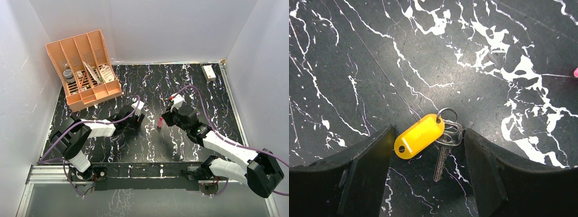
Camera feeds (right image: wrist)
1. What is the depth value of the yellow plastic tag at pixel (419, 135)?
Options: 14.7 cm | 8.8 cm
14.7 cm
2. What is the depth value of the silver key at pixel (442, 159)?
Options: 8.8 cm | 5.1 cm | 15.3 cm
15.3 cm
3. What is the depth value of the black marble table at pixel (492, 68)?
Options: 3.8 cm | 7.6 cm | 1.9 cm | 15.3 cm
15.3 cm
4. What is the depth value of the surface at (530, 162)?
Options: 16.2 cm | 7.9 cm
7.9 cm
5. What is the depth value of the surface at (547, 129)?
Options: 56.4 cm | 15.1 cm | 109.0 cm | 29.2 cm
15.1 cm
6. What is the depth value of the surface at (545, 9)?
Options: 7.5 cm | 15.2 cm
15.2 cm
